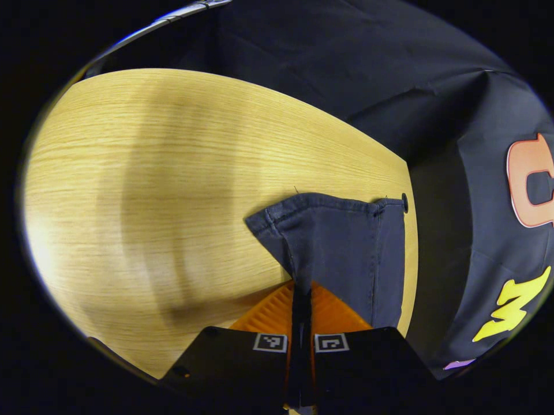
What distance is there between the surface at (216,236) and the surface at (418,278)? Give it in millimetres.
645
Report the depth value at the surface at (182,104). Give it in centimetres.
10.3
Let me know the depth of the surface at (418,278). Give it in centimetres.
43.7
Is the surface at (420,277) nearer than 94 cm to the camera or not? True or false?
true
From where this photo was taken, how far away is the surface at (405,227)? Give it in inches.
14.7
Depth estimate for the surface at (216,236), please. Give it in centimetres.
11.4
